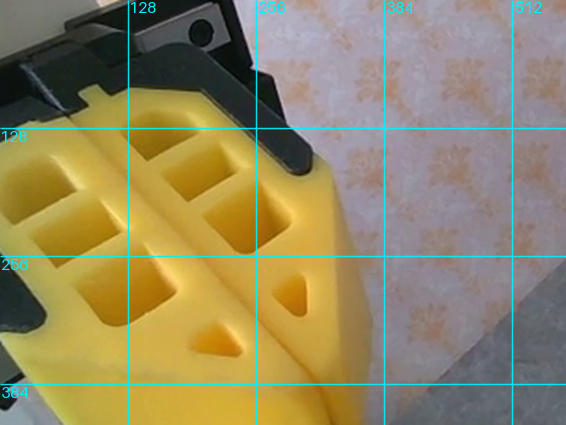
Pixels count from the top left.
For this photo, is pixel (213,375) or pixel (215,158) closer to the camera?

Pixel (213,375)

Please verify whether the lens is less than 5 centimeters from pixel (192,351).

No

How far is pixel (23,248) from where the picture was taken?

9.7 centimeters

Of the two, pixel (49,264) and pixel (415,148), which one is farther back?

Pixel (415,148)

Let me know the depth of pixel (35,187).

10.8 centimeters

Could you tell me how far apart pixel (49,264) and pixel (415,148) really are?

68.0 centimeters

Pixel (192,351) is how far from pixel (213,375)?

0.4 centimeters

